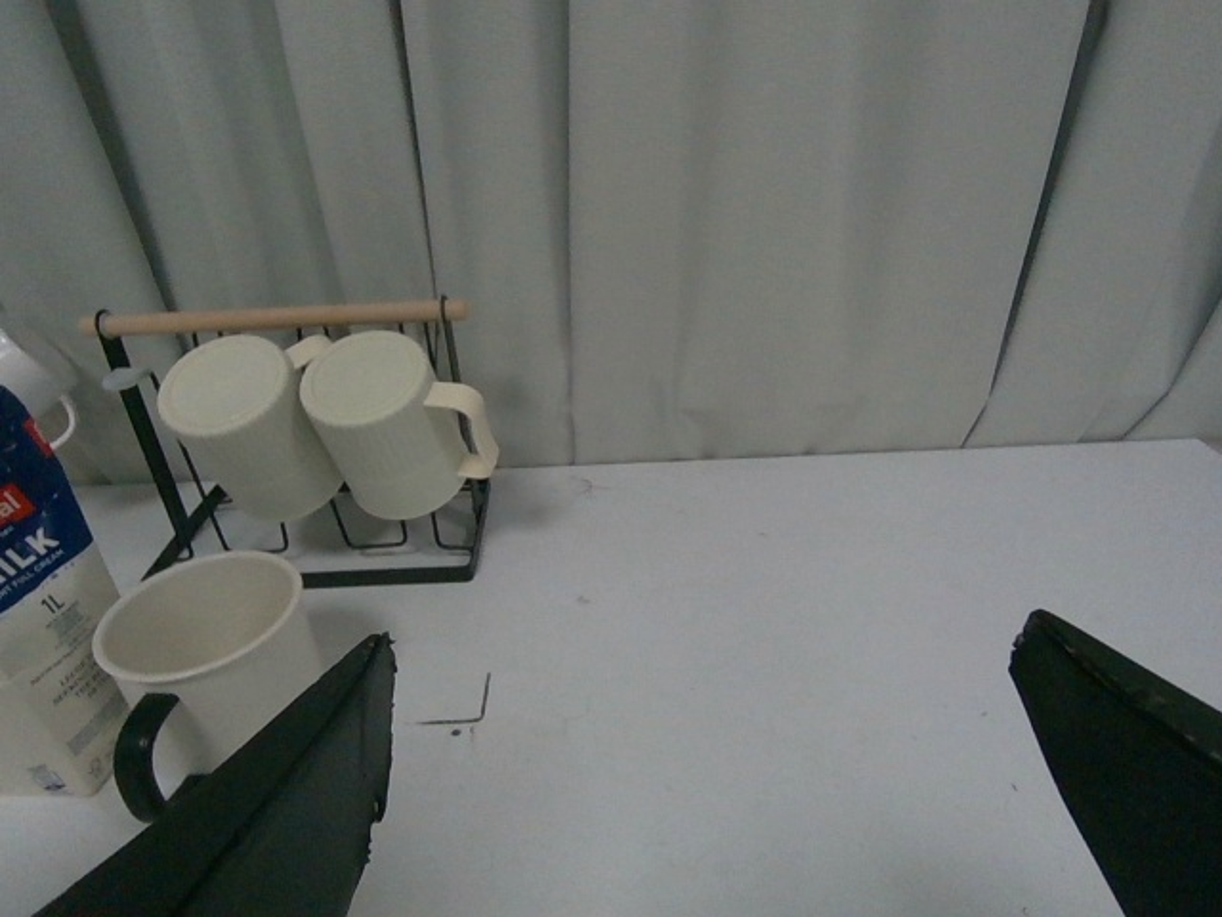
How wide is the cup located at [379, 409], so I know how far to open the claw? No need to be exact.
approximately 9 centimetres
